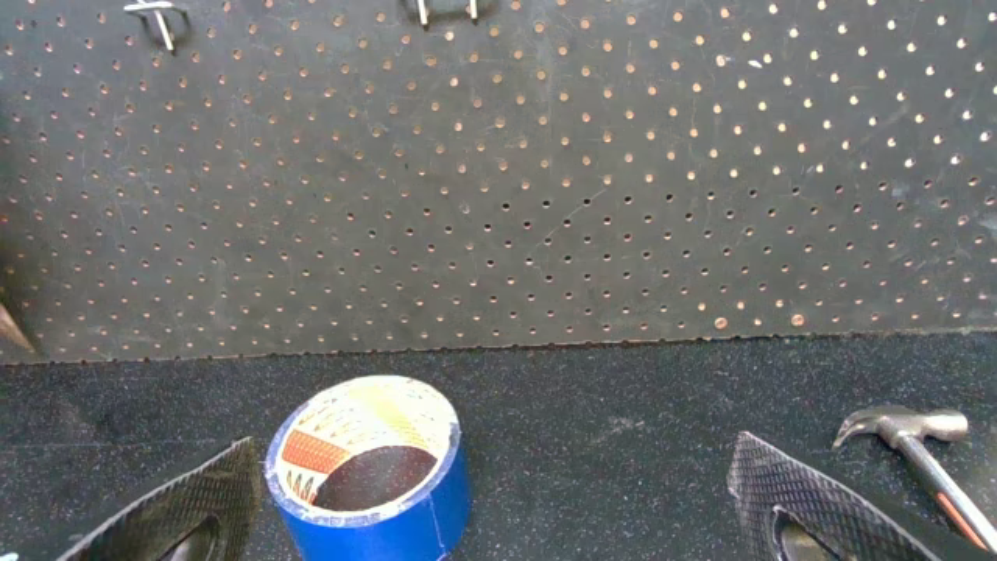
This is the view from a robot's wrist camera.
- If the hammer at (901,426) were pushed sideways until it fit snugly against the blue tape roll at (407,530), which way would it travel in the photo, right or left?
A. left
B. right
- A.
- Imagine a barrier running down the right edge of the frame. Which would be nearer to it sideways, the blue tape roll at (407,530) or the hammer at (901,426)?
A. the hammer
B. the blue tape roll
- A.
